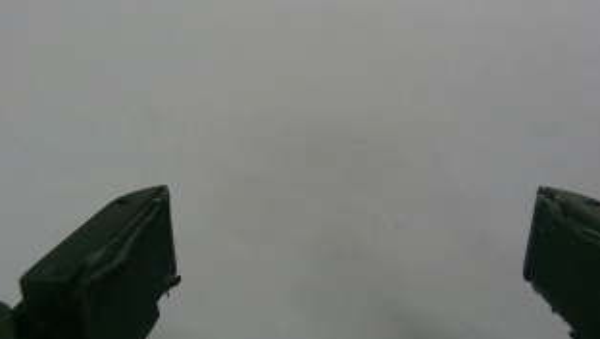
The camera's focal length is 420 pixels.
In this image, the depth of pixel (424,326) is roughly 13.4 cm.
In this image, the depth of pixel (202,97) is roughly 20.6 cm.
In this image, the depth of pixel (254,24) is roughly 23.9 cm.
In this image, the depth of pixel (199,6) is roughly 25.4 cm.
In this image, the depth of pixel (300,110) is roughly 19.5 cm.
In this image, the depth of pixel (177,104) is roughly 20.4 cm.
